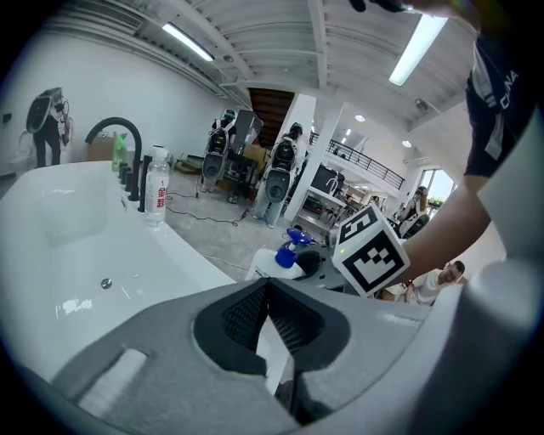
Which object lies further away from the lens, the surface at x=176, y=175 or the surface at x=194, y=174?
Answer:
The surface at x=194, y=174
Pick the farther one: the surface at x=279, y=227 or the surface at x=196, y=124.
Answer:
The surface at x=196, y=124
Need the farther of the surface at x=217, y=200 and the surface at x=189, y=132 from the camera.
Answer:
The surface at x=189, y=132
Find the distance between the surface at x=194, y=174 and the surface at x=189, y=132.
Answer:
1.39 m
